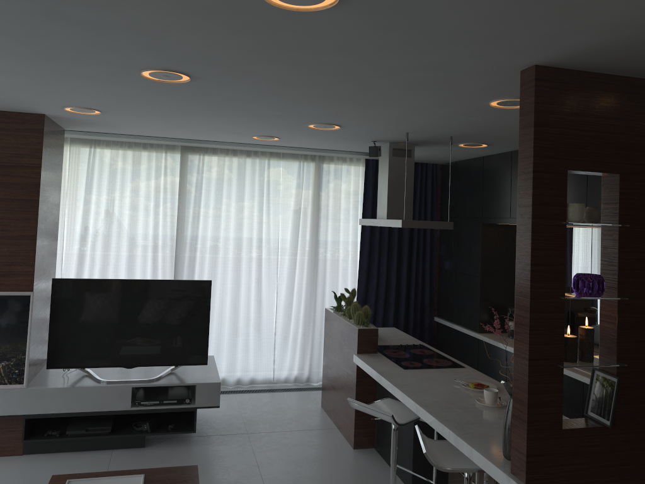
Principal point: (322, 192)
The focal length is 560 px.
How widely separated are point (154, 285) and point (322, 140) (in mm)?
1915

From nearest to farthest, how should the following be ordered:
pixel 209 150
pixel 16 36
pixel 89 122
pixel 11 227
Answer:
1. pixel 16 36
2. pixel 11 227
3. pixel 89 122
4. pixel 209 150

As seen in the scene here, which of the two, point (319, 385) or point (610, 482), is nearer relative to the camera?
point (610, 482)

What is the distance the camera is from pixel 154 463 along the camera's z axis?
13.4 ft

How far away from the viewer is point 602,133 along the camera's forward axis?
2504mm

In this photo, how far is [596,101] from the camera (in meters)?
2.50

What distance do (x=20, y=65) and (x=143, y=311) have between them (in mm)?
2344

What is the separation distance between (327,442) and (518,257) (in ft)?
9.49

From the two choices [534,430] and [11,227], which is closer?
[534,430]

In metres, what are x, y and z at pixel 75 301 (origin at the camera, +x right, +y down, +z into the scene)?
(-1.95, 0.86, 4.39)

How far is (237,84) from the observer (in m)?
3.02

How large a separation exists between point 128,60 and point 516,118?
2.41m

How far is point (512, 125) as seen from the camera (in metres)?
3.90

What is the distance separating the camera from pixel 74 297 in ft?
14.4

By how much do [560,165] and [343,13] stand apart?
1.21 m

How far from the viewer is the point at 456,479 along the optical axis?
4031mm

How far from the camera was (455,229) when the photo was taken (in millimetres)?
6160

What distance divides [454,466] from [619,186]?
1579 mm

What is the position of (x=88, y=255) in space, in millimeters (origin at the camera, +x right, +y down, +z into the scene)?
(-2407, 650, 5723)

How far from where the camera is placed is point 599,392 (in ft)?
8.34

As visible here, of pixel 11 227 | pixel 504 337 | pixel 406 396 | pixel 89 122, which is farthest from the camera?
pixel 504 337

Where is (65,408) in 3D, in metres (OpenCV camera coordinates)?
(-1.92, 1.62, 4.16)

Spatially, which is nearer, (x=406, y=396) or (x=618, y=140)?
(x=618, y=140)
